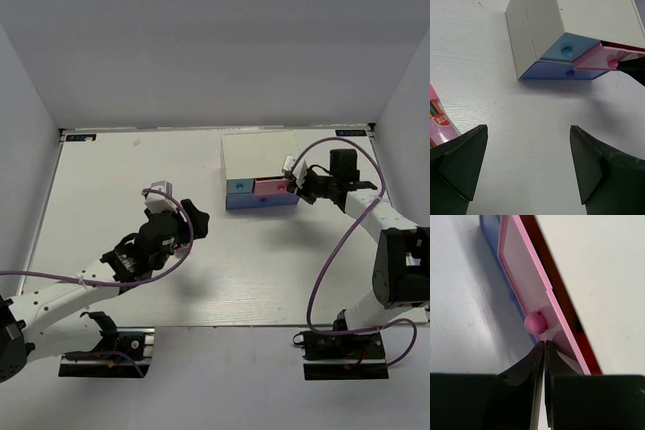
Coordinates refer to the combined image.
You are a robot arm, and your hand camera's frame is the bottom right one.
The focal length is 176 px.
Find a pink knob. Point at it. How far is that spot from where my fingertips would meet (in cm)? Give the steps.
Where the fingertips would meet: pixel (544, 344), depth ≈ 14.9 cm
Pink knob: pixel (534, 323), depth ≈ 13.4 cm
Ahead = object depth - fingertip depth = 13.4 - 14.9 = -1.5 cm
Right of the fingertips ≈ -0.7 cm
Down from the fingertips ≈ -1.8 cm
Straight-line distance = √(ahead² + right² + down²) = √((-1.5)² + (-0.7)² + (-1.8)²) = 2.4 cm
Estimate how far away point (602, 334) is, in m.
0.11
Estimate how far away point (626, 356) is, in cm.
12.0
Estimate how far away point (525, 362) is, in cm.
9.5
